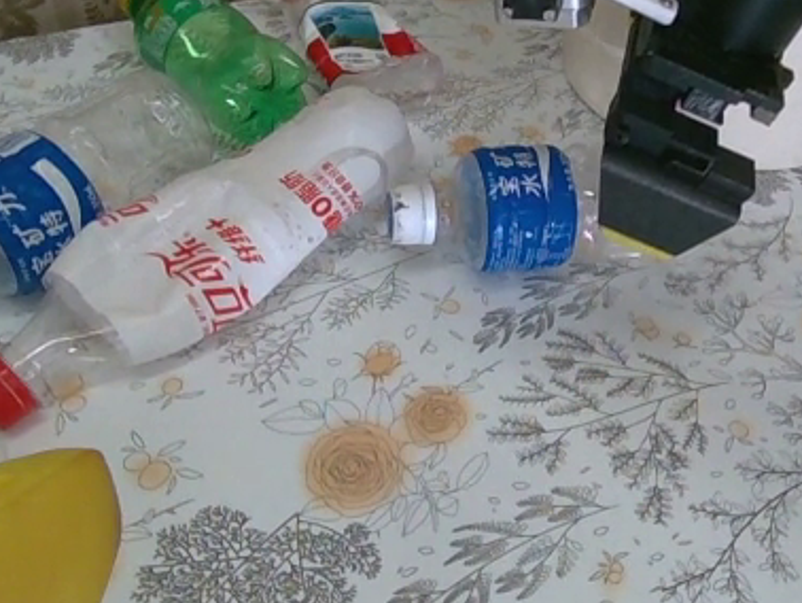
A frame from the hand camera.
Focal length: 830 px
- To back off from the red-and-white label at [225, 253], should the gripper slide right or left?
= right
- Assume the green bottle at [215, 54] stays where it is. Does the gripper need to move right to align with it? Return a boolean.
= false
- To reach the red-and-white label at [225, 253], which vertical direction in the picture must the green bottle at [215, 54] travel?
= down
